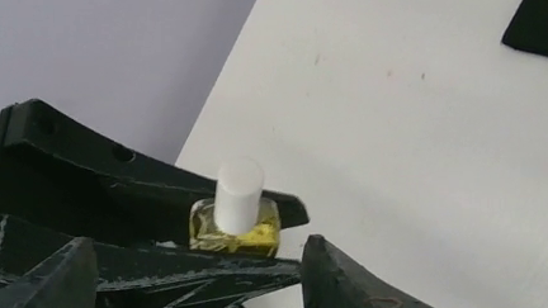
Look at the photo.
Input: Based on the image, should the gripper go left or right to approach the white round brush cap near x=240, y=178?
Output: right
Input: Tell me: does a rightward step of the gripper take it toward the bottle? Write 1 for yes and 0 for no.
Output: 1
